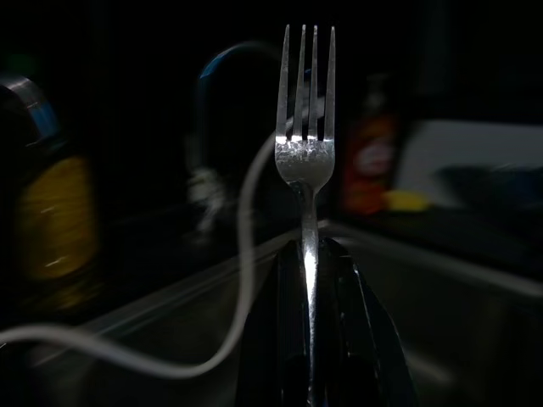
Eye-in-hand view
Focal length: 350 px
Which of the spot at (461, 255) and the spot at (306, 200) is at the front, depth-wise?
A: the spot at (306, 200) B: the spot at (461, 255)
A
Determine whether the spot at (119, 335) is positioned farther from the camera than the fork at pixel (307, 136).
A: No B: Yes
B
camera to the spot at (372, 245) longer than camera to the spot at (194, 319)?
A: Yes B: No
A
How much depth separates the spot at (500, 290) from the spot at (367, 231)?
A: 25.3 centimetres B: 4.3 centimetres C: 14.0 centimetres D: 7.7 centimetres
C
Let me check the distance from the spot at (461, 255) to the fork at pixel (307, 136).
A: 56.1 centimetres B: 16.1 centimetres C: 30.1 centimetres
A
how far is the spot at (119, 335) from the spot at (306, 200) in real life
A: 106.6 centimetres B: 20.6 centimetres C: 35.6 centimetres D: 61.6 centimetres
C
